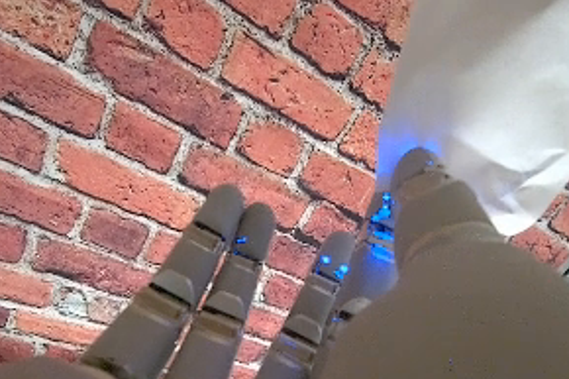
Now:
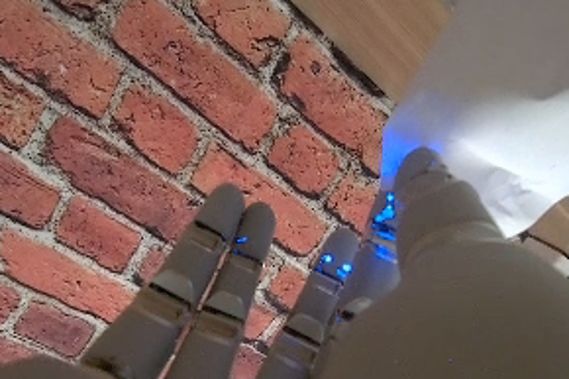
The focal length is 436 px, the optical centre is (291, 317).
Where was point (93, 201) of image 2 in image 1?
[135, 105]
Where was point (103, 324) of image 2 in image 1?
[155, 225]
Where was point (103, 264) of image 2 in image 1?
[149, 166]
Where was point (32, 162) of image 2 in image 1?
[77, 71]
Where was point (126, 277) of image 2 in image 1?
[172, 178]
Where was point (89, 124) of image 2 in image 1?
[123, 26]
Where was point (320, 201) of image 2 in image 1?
[345, 81]
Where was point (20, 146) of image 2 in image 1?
[65, 56]
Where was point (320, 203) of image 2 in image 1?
[345, 83]
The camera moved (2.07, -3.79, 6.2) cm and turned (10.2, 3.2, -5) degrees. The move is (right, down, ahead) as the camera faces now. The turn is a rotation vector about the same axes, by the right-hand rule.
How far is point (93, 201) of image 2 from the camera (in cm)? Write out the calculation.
Same point in image 1: (135, 105)
Lens distortion: small, but non-square pixels can throw off triangulation
Depth ~ 49.6 cm
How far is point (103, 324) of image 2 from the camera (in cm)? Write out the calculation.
Same point in image 1: (155, 225)
Lens distortion: small, but non-square pixels can throw off triangulation
Depth ~ 57.2 cm
